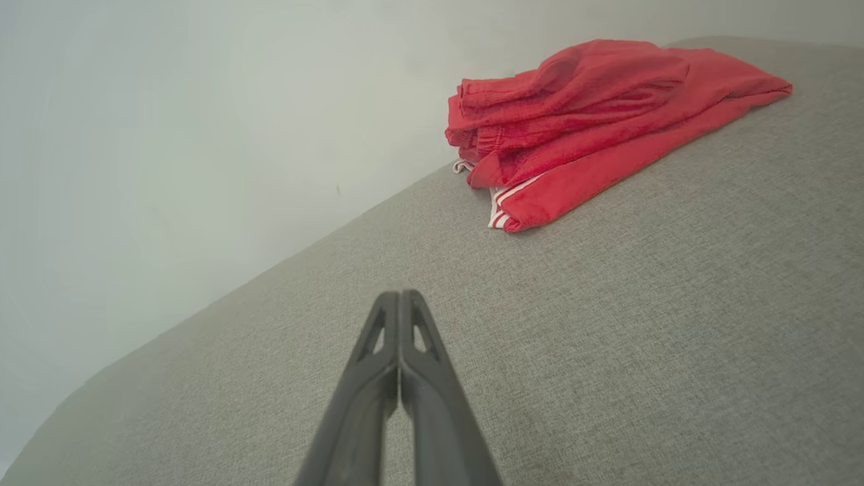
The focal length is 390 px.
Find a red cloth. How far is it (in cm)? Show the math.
Pixel: (574, 121)
Endpoints: (582, 44), (646, 165)
Apparent size = √((646 - 582)² + (165 - 44)²) = 137 px
Physical size ≈ 9.4 cm
Depth = focal length · physical size / apparent size = 390 · 9.4 / 137 = 26.8 cm
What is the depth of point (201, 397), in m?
0.323
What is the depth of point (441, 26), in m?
0.526
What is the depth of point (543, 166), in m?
0.281
